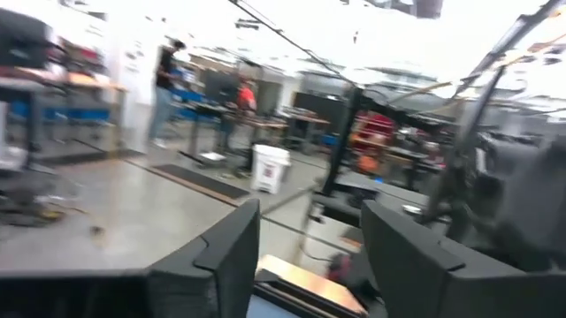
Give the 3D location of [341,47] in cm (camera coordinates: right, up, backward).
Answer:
(101.3, 206.3, -514.0)

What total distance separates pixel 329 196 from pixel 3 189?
9.140 feet

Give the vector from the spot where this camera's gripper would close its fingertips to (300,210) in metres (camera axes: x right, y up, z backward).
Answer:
(0.174, -0.597, -3.495)

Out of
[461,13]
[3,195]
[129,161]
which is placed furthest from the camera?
[129,161]

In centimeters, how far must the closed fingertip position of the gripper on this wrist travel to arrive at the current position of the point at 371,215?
2.4

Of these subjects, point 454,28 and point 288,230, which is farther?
point 454,28

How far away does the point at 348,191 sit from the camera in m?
1.104

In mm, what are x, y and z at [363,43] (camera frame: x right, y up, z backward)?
(1327, 2023, -4884)

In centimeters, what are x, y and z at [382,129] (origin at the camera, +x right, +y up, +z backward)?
(189.0, 63.0, -558.0)

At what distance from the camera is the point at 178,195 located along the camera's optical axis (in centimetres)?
328.7

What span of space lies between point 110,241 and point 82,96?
2833 mm

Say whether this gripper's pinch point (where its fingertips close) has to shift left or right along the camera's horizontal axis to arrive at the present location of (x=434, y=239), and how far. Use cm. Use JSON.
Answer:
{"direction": "right", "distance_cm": 2.8}

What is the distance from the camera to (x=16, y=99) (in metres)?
2.393

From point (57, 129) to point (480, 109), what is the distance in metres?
3.998

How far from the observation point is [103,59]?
500.9 cm

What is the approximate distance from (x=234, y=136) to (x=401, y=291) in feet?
17.935

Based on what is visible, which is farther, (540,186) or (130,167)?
(130,167)

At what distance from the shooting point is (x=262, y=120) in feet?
17.155

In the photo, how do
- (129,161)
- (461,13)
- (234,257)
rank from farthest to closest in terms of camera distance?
1. (129,161)
2. (461,13)
3. (234,257)

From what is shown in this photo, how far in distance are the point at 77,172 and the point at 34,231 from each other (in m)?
1.359

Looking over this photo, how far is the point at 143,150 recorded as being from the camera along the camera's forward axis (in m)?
4.716

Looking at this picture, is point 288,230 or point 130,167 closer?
point 288,230

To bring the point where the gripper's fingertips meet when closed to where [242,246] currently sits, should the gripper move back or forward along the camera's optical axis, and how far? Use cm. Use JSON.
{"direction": "back", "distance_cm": 3.2}

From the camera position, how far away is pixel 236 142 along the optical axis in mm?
5403

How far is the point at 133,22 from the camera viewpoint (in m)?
5.229

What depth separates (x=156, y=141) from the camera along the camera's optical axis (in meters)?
5.289

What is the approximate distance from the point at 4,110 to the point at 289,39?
4183 millimetres
